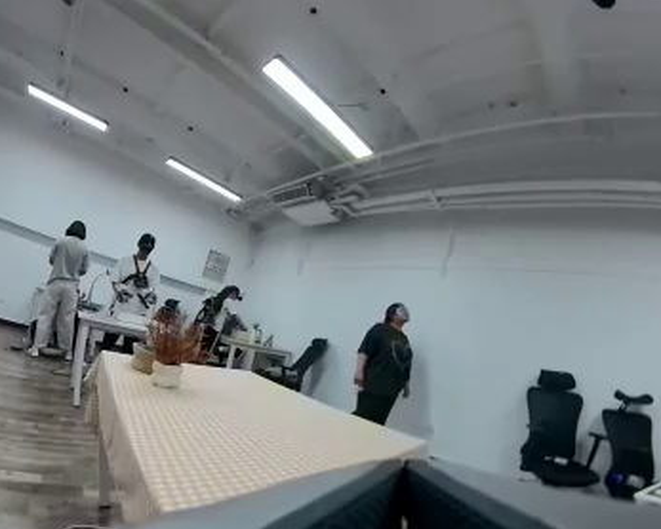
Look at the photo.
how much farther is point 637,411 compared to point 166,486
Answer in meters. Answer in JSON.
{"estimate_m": 0.90}

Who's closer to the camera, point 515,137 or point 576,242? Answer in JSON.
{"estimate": "point 576,242"}

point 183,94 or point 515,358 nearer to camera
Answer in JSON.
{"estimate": "point 515,358"}

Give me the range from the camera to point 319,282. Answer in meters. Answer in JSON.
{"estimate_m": 4.35}

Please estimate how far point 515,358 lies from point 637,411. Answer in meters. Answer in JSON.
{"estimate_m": 1.18}

